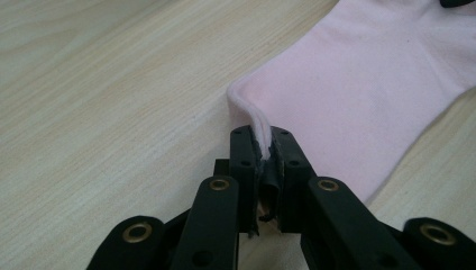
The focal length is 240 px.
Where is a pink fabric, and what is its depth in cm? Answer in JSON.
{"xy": [360, 83], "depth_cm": 12.3}
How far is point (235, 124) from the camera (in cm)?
11.8
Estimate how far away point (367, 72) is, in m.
0.127
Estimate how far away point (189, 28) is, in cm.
15.3
